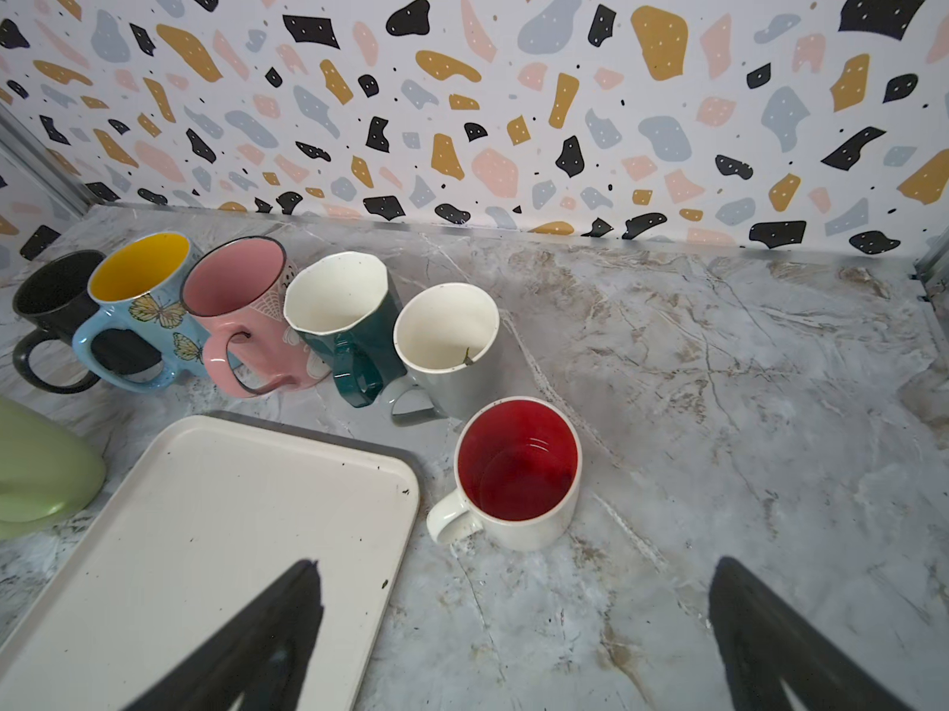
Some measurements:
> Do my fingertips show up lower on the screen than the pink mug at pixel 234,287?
yes
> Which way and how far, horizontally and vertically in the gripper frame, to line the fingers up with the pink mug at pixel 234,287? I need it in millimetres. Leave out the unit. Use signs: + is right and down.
[-255, 29]
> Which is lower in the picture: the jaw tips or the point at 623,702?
the point at 623,702
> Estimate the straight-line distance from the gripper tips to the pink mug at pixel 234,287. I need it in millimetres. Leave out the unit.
391
